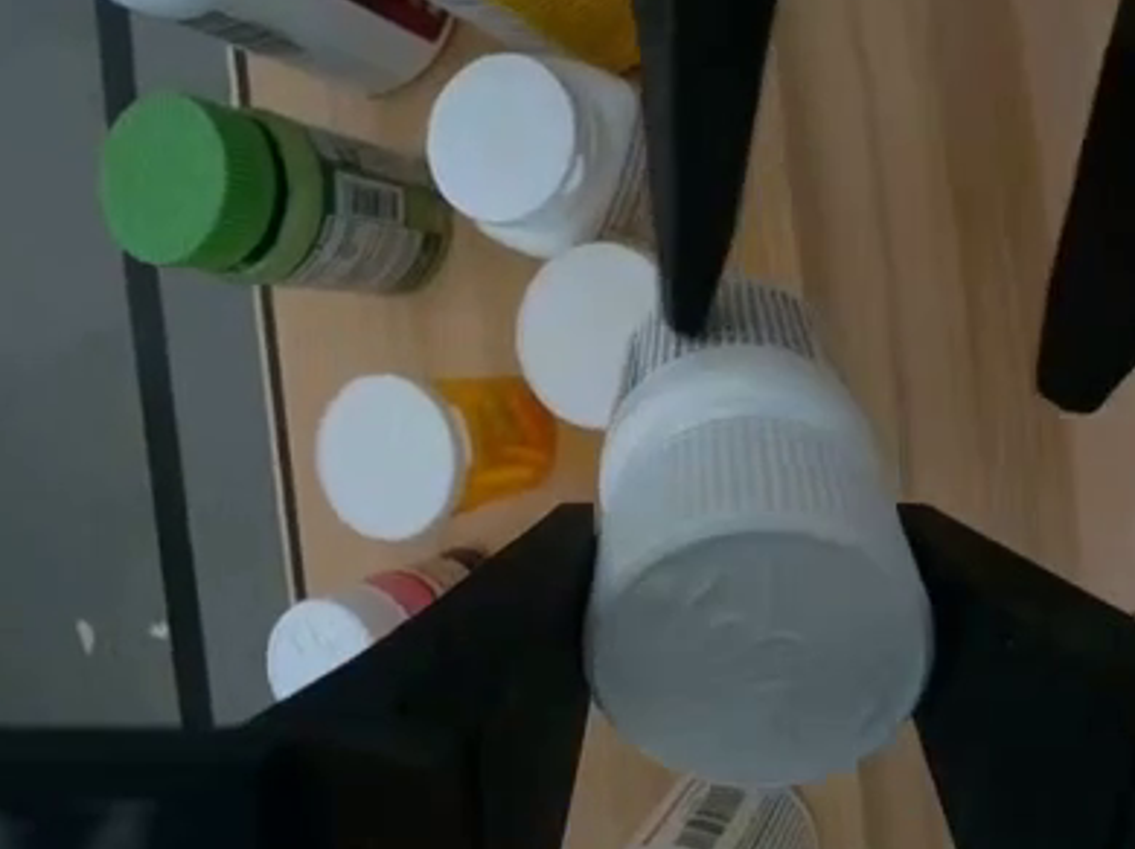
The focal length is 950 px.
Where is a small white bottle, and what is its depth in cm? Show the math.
Pixel: (536, 126)
Opposite edges: (530, 58), (541, 258)
Size in the image = sqrt((541 - 530)^2 + (258 - 58)^2) = 200 px
Actual size ≈ 4.7 cm
Distance from the camera = focal length * actual size / size in the image = 950 * 4.7 / 200 = 22.3 cm
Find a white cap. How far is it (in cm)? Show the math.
Pixel: (388, 440)
Opposite edges: (392, 376), (392, 539)
Size in the image = 539 - 376 = 163 px
Actual size ≈ 4.3 cm
Distance from the camera = focal length * actual size / size in the image = 950 * 4.3 / 163 = 25.1 cm
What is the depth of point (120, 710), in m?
1.601
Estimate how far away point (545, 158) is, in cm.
21.2
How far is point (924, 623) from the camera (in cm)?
8.6
